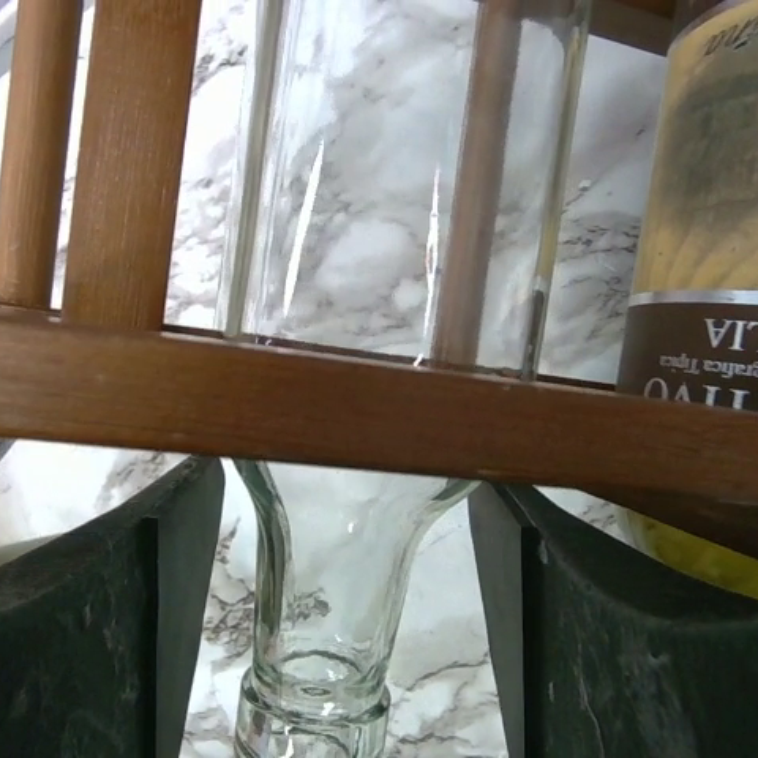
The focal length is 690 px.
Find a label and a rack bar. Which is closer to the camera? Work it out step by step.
Label: pixel (714, 343), depth ~ 12.8 cm
Rack bar: pixel (142, 54), depth ~ 8.2 cm
Comparison: 8.2 < 12.8
Answer: rack bar
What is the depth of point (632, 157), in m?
0.24
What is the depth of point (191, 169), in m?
0.33
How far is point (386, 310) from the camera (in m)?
0.12
